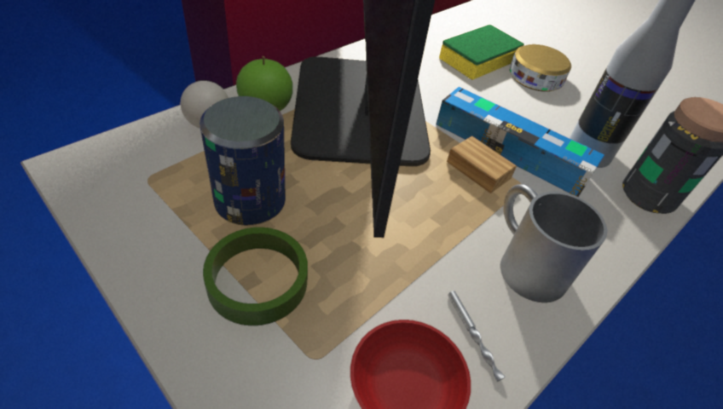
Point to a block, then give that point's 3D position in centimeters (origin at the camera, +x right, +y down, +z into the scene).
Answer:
(481,164), at (13.9, -4.7, 55.7)

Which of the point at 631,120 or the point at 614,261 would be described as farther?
the point at 631,120

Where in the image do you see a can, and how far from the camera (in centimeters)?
(540, 67), 69.9 centimeters

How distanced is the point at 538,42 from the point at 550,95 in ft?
0.544

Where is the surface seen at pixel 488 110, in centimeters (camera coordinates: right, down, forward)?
(15.8, -11.8, 60.3)

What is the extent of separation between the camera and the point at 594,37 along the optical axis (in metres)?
0.863

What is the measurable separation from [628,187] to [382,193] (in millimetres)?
384

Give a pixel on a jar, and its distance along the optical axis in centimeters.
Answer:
(677, 156), 50.5 centimeters

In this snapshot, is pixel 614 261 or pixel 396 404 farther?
pixel 614 261

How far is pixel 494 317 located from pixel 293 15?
143.9cm

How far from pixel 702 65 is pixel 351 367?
32.92 inches

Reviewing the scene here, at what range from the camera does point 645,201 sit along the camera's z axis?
55.2 cm

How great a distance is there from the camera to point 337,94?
64.5cm

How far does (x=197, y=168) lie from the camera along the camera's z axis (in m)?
0.537

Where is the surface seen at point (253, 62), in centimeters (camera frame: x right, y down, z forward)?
(-13.0, -17.1, 58.2)

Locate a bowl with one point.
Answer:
(409, 368)

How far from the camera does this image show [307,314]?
1.400 ft

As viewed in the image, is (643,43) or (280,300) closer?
(280,300)

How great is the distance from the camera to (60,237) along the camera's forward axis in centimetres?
154.8

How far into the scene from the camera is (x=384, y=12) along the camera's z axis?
368 mm

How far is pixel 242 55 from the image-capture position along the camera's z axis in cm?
158.2
